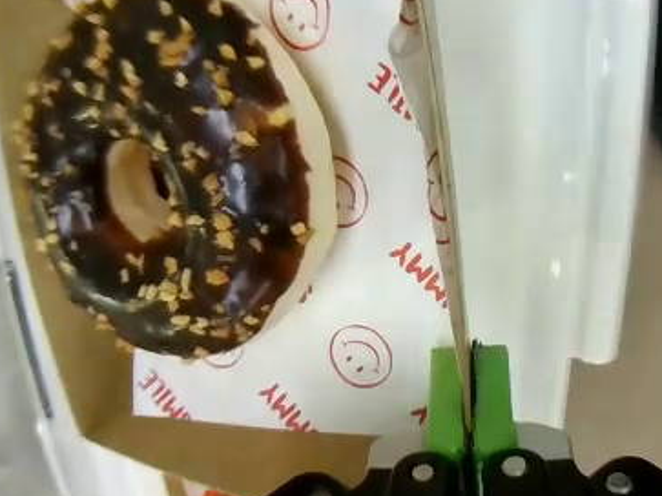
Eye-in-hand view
Query: Please compute the straight-line distance between the holder at 425,19 and the point at 420,338. No need to be exact. Write numbers in words.
Result: Seventy-two millimetres.
Query: Where along the depth axis is the point at 70,475, counting from the camera? No need to be exact. Write numbers in words.
Result: Three hundred eighty-one millimetres.
Query: how far away is the holder at 425,19 from the camera in this shot
No need to be exact. Write numbers in words.
Result: One hundred twenty-two millimetres.
Query: Give me the range from the camera to the point at 365,148. No need to be exact. Write numbers in words.
Result: One hundred forty-three millimetres.
Query: How far is the point at 471,106 from where the picture was taken? No need to be exact. Write numbers in words.
Result: Two hundred nineteen millimetres.
Query: Estimate the camera's range to the point at 46,232. No need to be exact. Write numbers in words.
Result: One hundred fifty millimetres.
